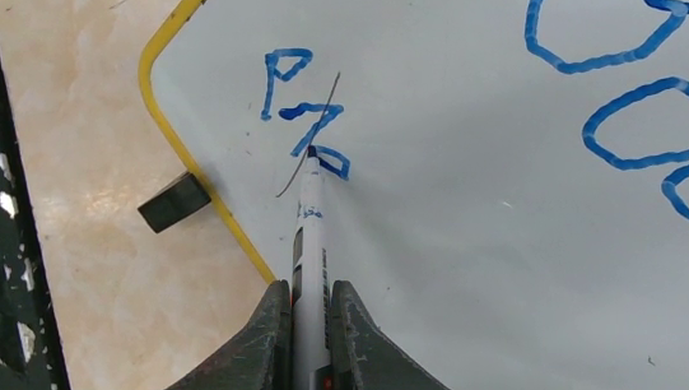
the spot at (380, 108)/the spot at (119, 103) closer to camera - The spot at (380, 108).
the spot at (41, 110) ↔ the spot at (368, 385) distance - 0.221 meters.
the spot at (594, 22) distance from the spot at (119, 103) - 0.194 meters.
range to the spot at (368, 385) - 0.076 meters.
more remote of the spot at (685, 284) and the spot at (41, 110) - The spot at (41, 110).
